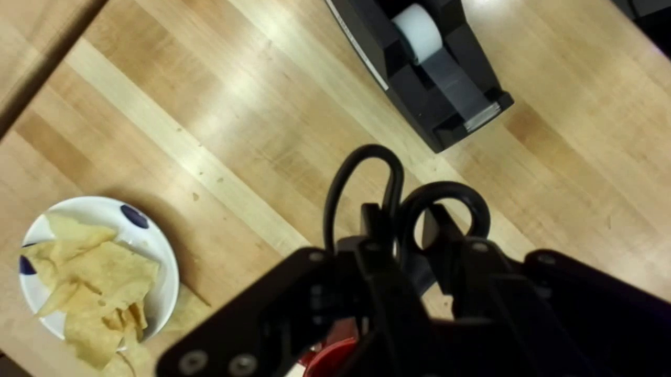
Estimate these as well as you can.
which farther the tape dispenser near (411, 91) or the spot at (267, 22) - The spot at (267, 22).
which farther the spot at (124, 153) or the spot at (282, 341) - The spot at (124, 153).
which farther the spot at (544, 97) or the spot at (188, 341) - The spot at (544, 97).
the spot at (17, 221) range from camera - 35.0 cm.
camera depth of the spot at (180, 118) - 33.3 cm.
